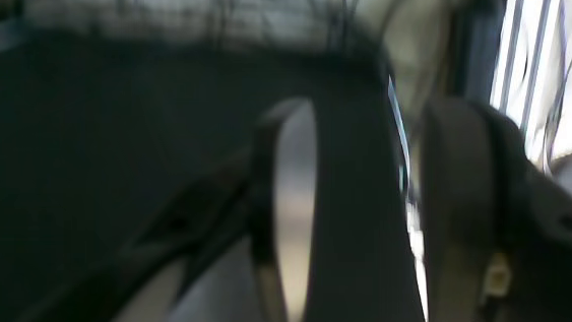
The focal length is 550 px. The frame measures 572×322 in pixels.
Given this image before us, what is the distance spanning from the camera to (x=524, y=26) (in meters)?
0.604

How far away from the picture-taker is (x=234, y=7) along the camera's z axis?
67.7 cm

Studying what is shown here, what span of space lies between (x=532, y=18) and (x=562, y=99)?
0.132 m

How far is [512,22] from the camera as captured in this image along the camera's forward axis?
60.0 centimetres

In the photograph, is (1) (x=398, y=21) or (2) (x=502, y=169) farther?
(1) (x=398, y=21)

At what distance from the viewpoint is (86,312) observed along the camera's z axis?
7.2 centimetres

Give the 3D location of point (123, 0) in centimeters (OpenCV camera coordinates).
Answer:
(-18.4, -18.7, 68.8)

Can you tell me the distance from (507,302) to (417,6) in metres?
0.613

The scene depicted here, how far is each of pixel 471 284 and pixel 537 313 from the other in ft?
0.041

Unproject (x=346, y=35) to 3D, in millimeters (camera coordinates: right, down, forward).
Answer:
(77, -154, 675)

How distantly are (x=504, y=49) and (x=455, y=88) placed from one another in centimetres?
7.5

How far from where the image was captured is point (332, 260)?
11.53 inches

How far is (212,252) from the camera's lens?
0.279 ft

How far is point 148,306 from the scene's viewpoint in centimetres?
7.4

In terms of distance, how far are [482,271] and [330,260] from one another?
0.209 m

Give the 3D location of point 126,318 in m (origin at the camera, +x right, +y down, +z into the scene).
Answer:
(-0.019, 0.019, 0.071)

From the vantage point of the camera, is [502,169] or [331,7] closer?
[502,169]

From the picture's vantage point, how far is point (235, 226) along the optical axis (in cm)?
9.1

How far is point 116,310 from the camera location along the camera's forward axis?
7.1 cm

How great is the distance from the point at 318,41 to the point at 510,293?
0.619m

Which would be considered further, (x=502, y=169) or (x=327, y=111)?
(x=327, y=111)
